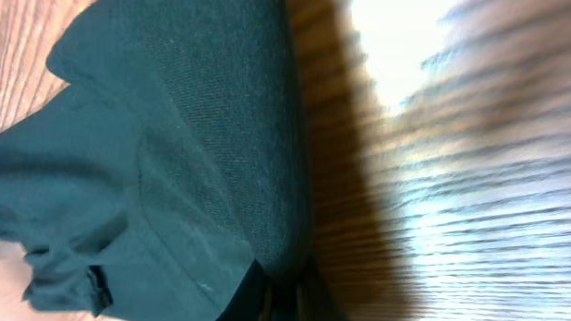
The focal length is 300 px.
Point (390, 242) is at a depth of 12.2 centimetres.
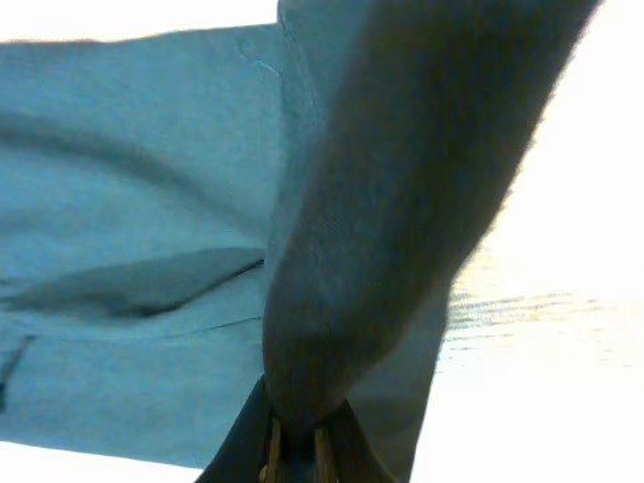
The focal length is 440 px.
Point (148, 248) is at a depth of 19.3 centimetres.
